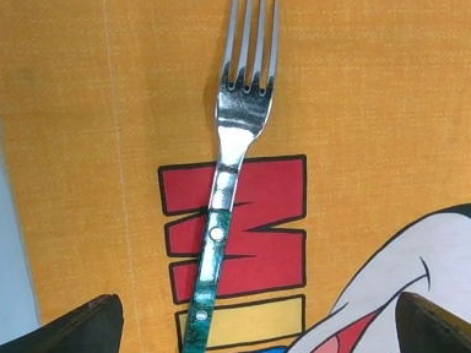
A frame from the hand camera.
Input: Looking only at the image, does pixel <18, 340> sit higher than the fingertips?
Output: no
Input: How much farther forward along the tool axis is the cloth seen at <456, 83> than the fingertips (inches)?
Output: 5.7 inches
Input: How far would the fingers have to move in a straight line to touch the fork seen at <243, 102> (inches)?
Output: 4.1 inches
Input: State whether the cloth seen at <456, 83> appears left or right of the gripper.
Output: right
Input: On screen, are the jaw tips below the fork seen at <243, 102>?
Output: yes
